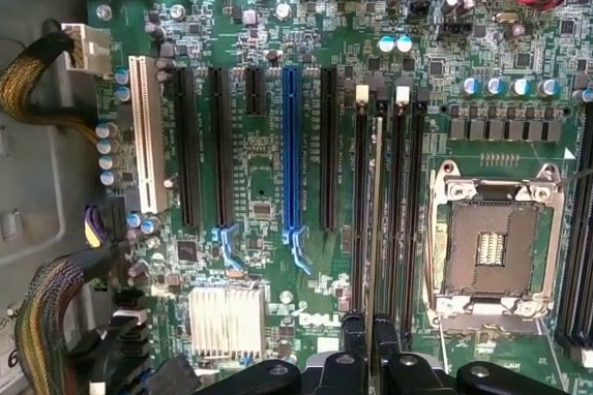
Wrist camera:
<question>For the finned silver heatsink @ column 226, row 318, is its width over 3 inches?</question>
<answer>no</answer>
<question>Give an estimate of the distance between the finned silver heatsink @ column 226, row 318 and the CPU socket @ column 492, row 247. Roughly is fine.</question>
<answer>6 inches</answer>
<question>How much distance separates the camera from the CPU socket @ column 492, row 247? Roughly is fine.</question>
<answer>9 inches</answer>
